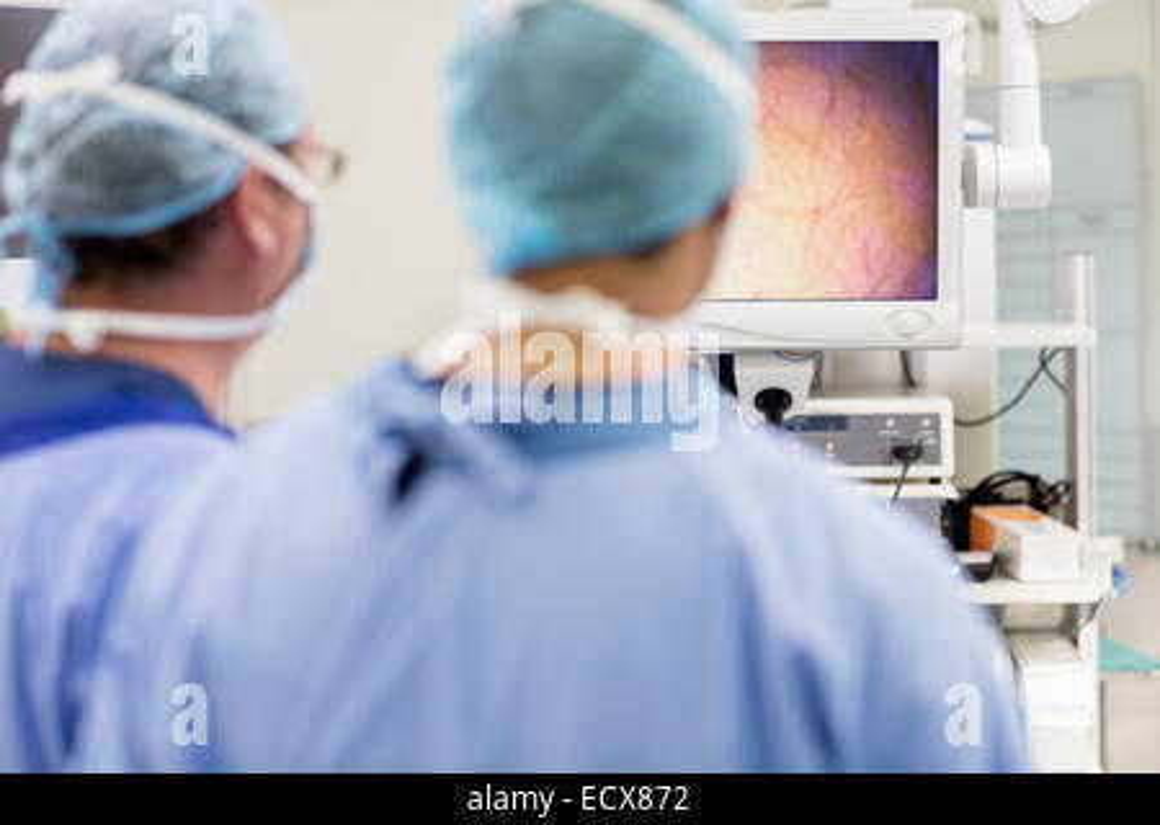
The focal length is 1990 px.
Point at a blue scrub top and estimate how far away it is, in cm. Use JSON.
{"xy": [537, 609], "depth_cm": 122.9}
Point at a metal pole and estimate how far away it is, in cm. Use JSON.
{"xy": [1081, 395], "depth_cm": 219.4}
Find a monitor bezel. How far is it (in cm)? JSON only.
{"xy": [949, 207], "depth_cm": 196.8}
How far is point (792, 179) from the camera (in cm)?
197.6
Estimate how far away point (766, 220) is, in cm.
198.7
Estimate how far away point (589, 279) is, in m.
1.275
